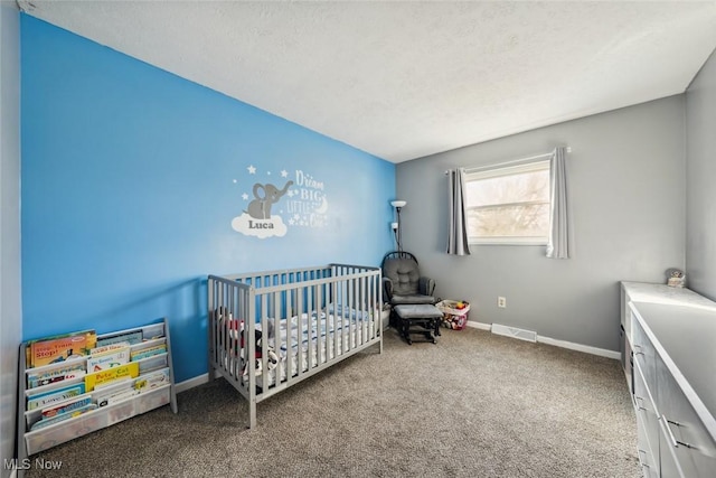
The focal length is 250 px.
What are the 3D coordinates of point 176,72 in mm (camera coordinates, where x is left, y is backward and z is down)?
(1341, -1871, -1229)

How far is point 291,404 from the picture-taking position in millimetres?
1758

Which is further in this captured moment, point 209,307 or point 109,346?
point 209,307

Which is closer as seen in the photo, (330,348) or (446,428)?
(446,428)

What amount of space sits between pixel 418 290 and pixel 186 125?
3.10 meters

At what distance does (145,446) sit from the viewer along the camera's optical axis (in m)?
1.39

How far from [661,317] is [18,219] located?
10.9ft

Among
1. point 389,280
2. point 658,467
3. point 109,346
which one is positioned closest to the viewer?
point 658,467

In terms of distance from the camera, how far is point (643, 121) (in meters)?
2.26

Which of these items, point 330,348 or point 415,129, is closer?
point 330,348

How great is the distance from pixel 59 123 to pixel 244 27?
1217 mm

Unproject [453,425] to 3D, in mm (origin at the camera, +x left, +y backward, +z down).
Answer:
(-585, -1553, 1143)

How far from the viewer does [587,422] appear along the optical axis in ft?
5.16

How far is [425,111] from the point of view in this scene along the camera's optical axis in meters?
2.42

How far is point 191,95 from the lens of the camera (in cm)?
198

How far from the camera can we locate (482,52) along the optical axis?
164cm

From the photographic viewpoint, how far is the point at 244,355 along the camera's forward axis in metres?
1.64

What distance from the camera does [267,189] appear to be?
95.3 inches

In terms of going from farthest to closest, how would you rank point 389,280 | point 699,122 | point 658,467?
point 389,280 > point 699,122 > point 658,467

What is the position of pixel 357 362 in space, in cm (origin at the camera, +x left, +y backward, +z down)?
(1, -237, 115)

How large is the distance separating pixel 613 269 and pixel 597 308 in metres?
0.41

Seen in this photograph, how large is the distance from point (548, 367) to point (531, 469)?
4.18ft

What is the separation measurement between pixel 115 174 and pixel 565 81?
10.8ft
